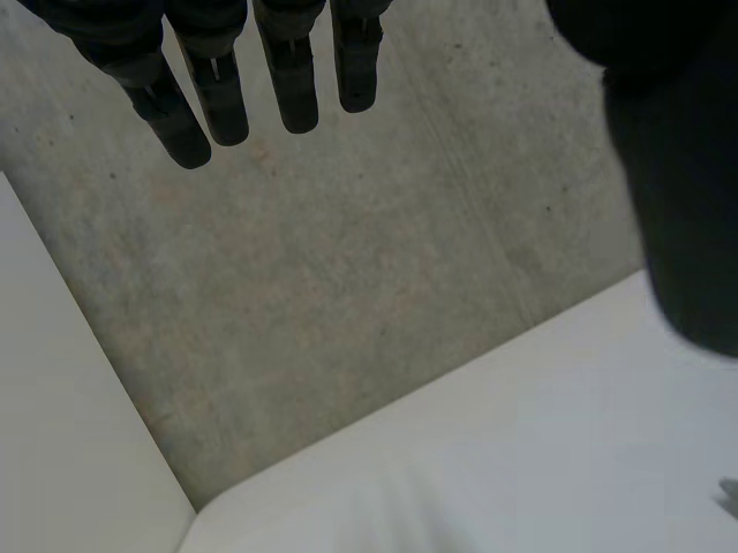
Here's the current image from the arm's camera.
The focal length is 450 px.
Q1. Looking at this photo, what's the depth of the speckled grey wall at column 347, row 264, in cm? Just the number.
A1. 66

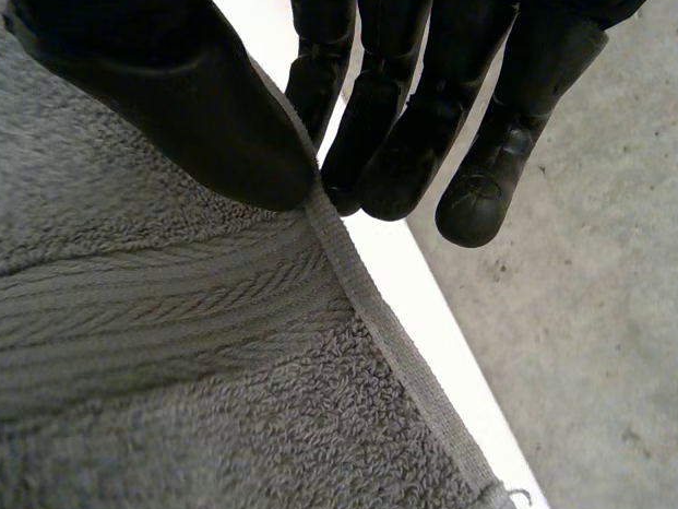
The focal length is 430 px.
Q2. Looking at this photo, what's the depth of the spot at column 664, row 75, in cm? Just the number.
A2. 43

